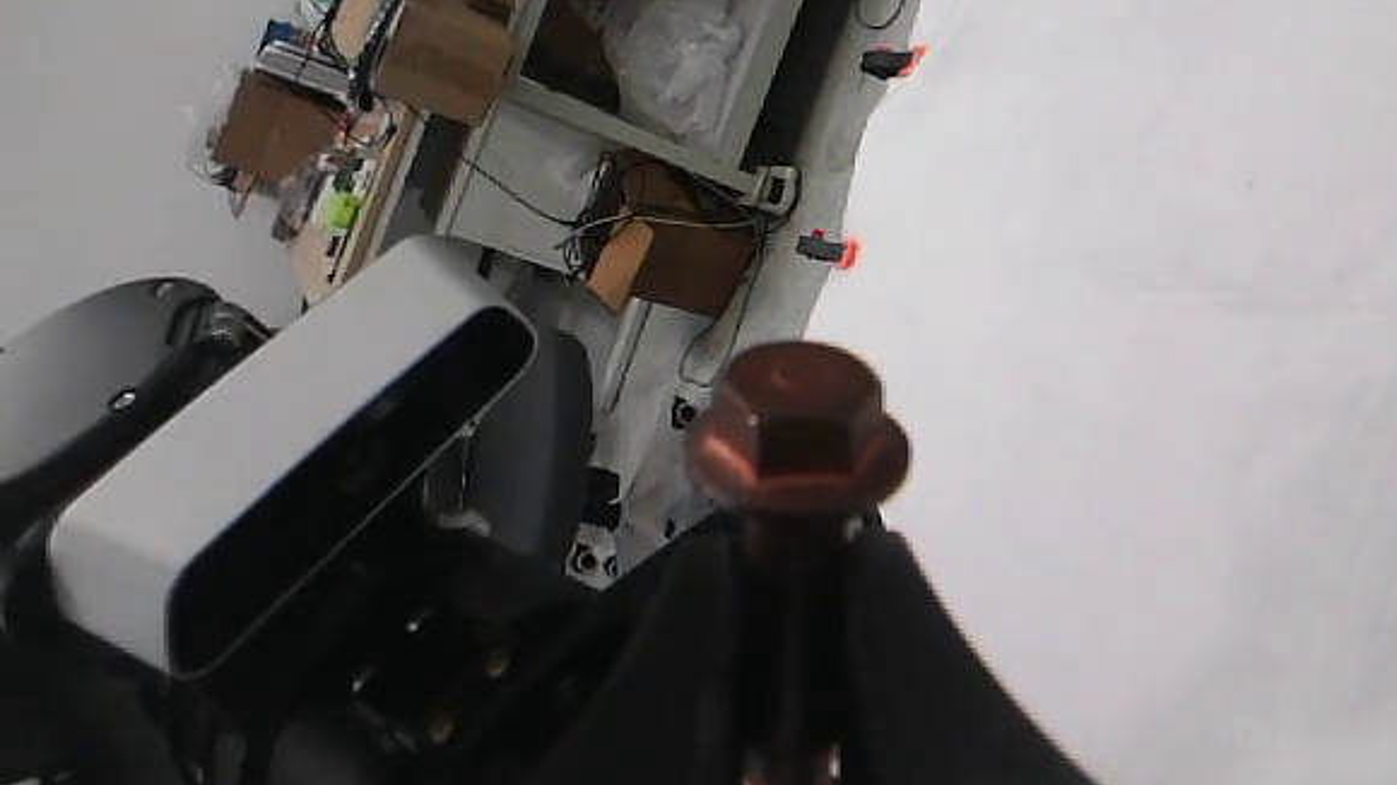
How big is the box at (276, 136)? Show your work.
Actual size ~ 28.1 cm
Edges: (259, 180), (295, 90)
Size in pixels = sqrt((295 - 259)**2 + (180 - 90)**2) = 97 px
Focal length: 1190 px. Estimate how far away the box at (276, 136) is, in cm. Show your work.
Depth = focal length * actual size / size in pixels = 1190 * 28.1 / 97 = 344.7 cm
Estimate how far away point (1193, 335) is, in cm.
45.1
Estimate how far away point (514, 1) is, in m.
2.347
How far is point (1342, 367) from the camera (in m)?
0.391
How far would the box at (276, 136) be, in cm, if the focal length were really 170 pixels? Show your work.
Depth = focal length * actual size / size in pixels = 170 * 28.1 / 97 = 49.2 cm
